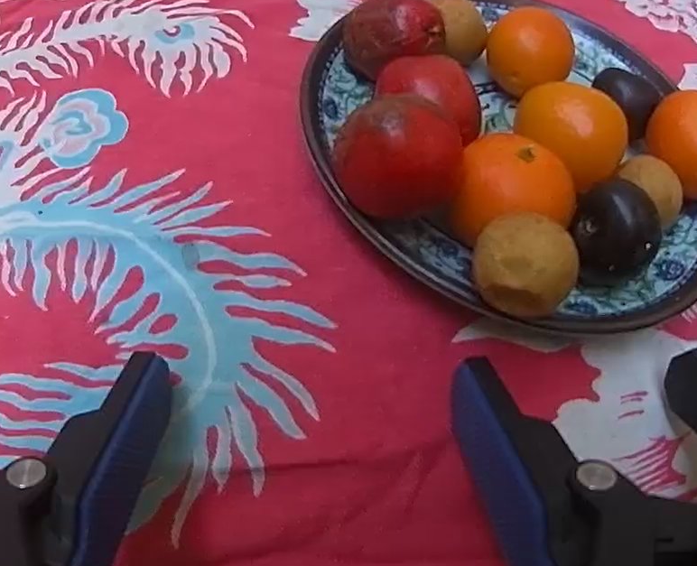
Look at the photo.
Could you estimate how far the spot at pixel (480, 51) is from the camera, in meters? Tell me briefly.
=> Somewhere near 0.175 m.
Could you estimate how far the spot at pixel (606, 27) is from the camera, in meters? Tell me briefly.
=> Somewhere near 0.225 m.
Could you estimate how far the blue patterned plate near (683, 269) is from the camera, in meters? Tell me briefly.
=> Somewhere near 0.140 m.
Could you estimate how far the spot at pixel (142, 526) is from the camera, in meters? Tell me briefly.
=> Somewhere near 0.106 m.
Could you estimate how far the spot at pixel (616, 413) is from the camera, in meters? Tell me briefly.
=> Somewhere near 0.130 m.
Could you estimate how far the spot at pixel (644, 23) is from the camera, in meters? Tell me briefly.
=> Somewhere near 0.233 m.
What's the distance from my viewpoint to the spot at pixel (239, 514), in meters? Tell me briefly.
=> The spot at pixel (239, 514) sits about 0.111 m away.
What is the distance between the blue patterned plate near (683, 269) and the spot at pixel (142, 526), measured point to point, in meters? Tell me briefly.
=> They're about 0.156 m apart.
